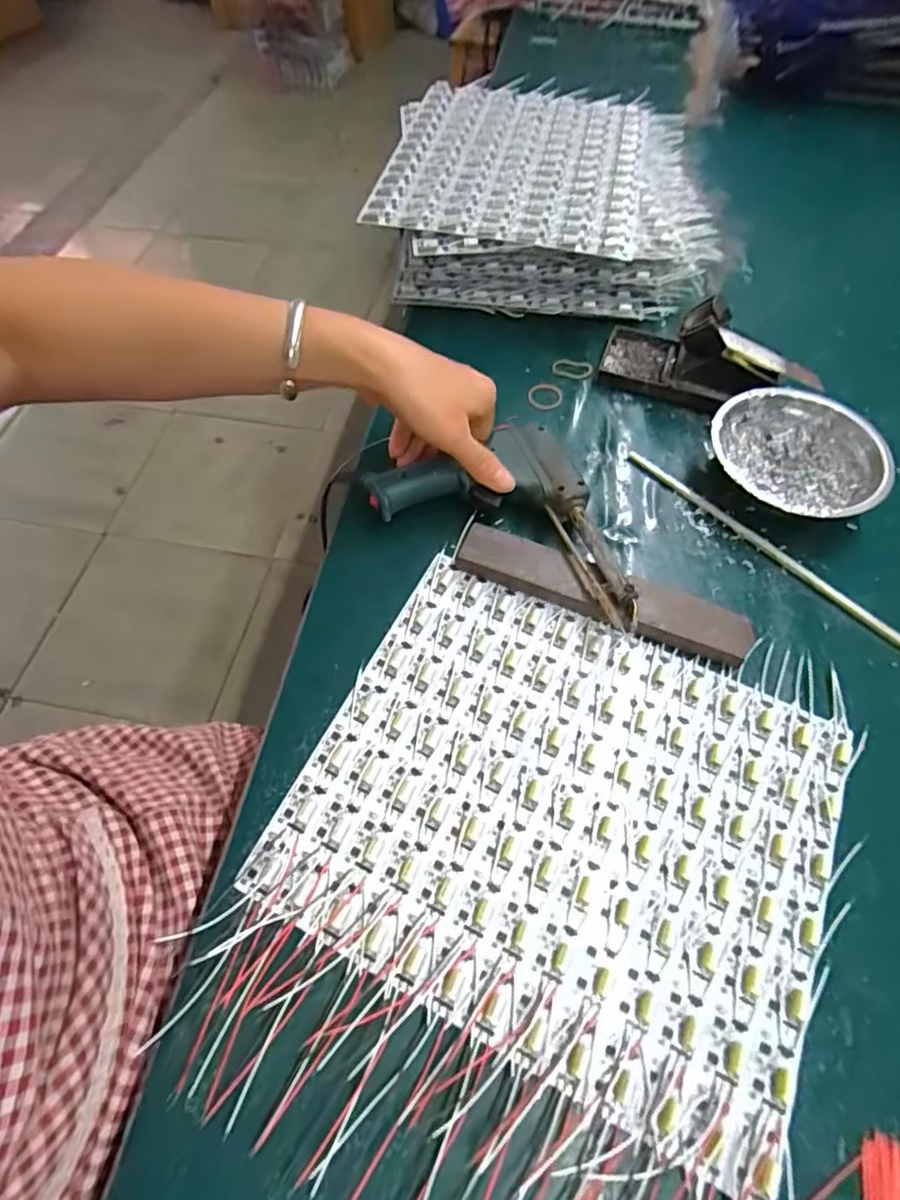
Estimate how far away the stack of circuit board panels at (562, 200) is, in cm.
56.9
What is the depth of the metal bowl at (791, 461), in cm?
44.6
